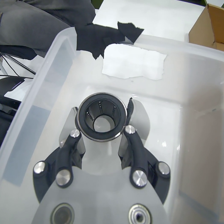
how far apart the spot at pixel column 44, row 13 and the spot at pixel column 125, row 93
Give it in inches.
~17.8 in
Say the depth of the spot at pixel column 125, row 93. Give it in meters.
~0.183 m
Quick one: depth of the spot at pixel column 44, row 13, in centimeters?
~32.1 cm
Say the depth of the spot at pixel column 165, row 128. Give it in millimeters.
~167 mm
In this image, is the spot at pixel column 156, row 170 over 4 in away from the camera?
no
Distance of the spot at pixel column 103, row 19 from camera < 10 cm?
no
